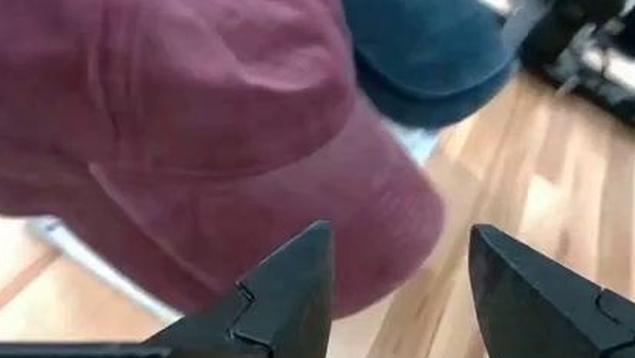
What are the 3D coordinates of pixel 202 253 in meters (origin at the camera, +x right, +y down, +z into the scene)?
(-0.051, 0.033, 0.228)

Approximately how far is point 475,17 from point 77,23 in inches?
10.32

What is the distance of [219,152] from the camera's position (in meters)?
0.216

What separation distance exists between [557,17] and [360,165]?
1.792 feet

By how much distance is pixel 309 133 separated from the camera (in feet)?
0.750

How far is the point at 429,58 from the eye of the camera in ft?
1.064

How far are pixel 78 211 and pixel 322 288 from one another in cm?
20.0

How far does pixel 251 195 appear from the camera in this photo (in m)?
0.228

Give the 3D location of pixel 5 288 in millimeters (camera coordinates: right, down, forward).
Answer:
(-210, 74, 353)

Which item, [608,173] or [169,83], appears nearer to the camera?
[169,83]

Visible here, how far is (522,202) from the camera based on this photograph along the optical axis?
21.62 inches

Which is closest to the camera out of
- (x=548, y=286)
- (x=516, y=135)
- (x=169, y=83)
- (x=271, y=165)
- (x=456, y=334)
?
(x=548, y=286)

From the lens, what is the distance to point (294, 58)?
0.226m

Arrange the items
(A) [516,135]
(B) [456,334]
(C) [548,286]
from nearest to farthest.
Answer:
(C) [548,286] → (B) [456,334] → (A) [516,135]

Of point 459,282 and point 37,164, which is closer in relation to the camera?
point 37,164

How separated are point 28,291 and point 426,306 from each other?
0.308 metres

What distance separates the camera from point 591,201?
0.585 metres

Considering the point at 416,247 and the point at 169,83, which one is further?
the point at 416,247

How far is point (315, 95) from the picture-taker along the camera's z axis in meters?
0.223

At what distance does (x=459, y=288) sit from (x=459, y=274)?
1.5 cm

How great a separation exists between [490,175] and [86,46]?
474 mm

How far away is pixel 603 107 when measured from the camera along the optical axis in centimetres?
71.3

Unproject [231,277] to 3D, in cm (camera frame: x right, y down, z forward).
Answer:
(-3.9, 4.5, 23.2)
